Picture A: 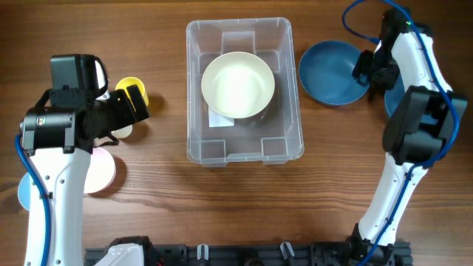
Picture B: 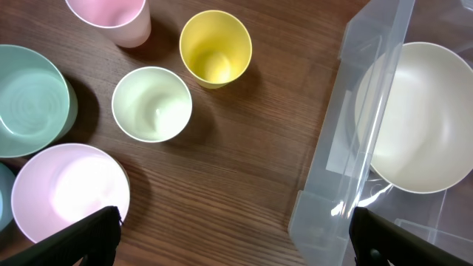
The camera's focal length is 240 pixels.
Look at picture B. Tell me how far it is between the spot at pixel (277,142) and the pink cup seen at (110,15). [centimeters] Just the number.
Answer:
28.1
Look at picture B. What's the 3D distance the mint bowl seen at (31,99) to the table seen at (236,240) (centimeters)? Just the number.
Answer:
32.4
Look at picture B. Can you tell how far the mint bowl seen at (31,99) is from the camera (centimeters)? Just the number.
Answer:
29.8
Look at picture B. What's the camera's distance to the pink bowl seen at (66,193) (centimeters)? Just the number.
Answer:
30.2
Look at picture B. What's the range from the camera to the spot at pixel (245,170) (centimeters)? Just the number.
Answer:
33.8
